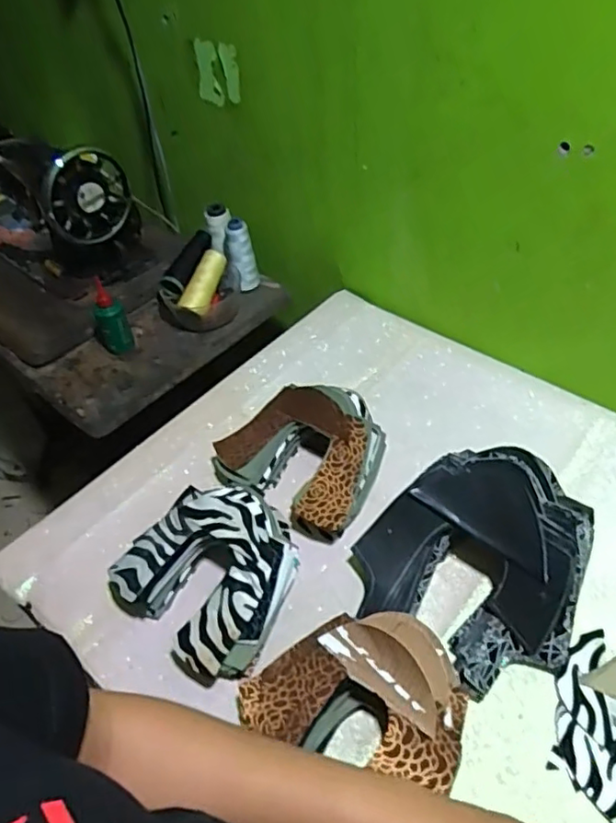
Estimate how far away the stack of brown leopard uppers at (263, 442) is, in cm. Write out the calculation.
Opposite edges: (216, 442), (350, 526)
Real size ~ 18.2 cm
Size in pixels = sqrt((350 - 216)**2 + (526 - 442)**2) = 158 px
Focal length ~ 610 px
Depth = focal length * real size / size in pixels = 610 * 18.2 / 158 = 70.3 cm
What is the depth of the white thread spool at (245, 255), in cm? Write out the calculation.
Opposite edges: (231, 218), (249, 291)
Real size ~ 11.9 cm
Size in pixels = sqrt((249 - 231)**2 + (291 - 218)**2) = 75 px
Depth = focal length * real size / size in pixels = 610 * 11.9 / 75 = 96.8 cm
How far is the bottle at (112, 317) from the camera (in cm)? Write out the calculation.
Opposite edges: (95, 278), (123, 355)
Real size ~ 11.9 cm
Size in pixels = sqrt((123 - 95)**2 + (355 - 278)**2) = 82 px
Depth = focal length * real size / size in pixels = 610 * 11.9 / 82 = 88.5 cm
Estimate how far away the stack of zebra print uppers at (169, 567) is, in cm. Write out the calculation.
Opposite edges: (253, 489), (131, 616)
Real size ~ 17.5 cm
Size in pixels = sqrt((253 - 131)**2 + (616 - 489)**2) = 176 px
Depth = focal length * real size / size in pixels = 610 * 17.5 / 176 = 60.7 cm
